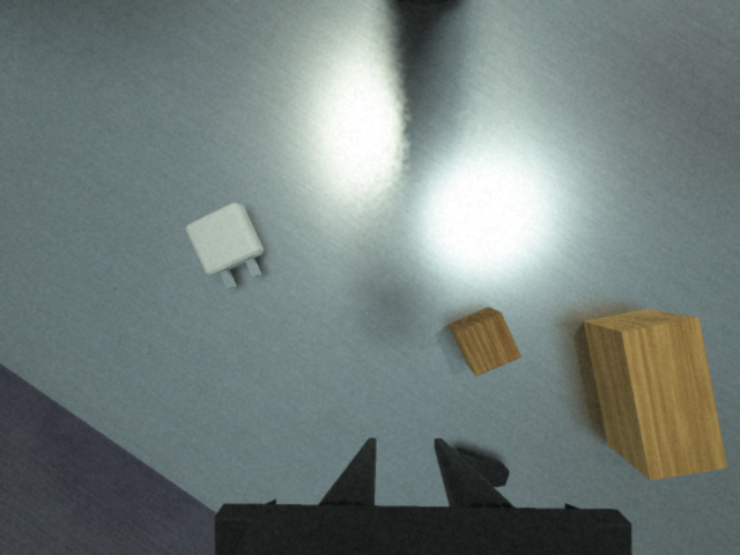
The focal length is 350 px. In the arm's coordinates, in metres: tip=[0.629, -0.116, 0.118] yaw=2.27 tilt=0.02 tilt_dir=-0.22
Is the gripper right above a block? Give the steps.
Block: pixel (485, 340)
Where the gripper would land: (397, 350)
Error right in the picture ~ 0.060 m
Error up in the picture ~ 0.015 m
Picture right, in the arm's axes = (cos(yaw), sin(yaw)) = (cos(2.27), sin(2.27)) = (-0.644, 0.765)
Picture up, in the arm's axes = (-sin(yaw), cos(yaw)) = (-0.765, -0.644)
Move = error right * picture right + error up * picture up = 0.060 * (-0.644, 0.765) + 0.015 * (-0.765, -0.644) = (-0.050, 0.036) m
Goal = tip + move = (0.629, -0.116) + (-0.050, 0.036) = (0.579, -0.080) m
Distance to move = sqrt((-0.050)**2 + 0.036**2) = 0.062 m
Lined up (within 0.02 m)? 0.062 >= 0.02, so no
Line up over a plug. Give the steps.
Plug: pixel (487, 467)
Where the gripper would land: (397, 350)
Error right in the picture ~ 0.068 m
Error up in the picture ~ -0.087 m
Picture right, in the arm's axes = (cos(yaw), sin(yaw)) = (cos(2.27), sin(2.27)) = (-0.644, 0.765)
Picture up, in the arm's axes = (-sin(yaw), cos(yaw)) = (-0.765, -0.644)
Move = error right * picture right + error up * picture up = 0.068 * (-0.644, 0.765) + (-0.087) * (-0.765, -0.644) = (0.023, 0.108) m
Goal = tip + move = (0.629, -0.116) + (0.023, 0.108) = (0.652, -0.008) m
Distance to move = sqrt(0.023**2 + 0.108**2) = 0.110 m
Lined up already (within 0.02 m)? 0.110 >= 0.02, so no
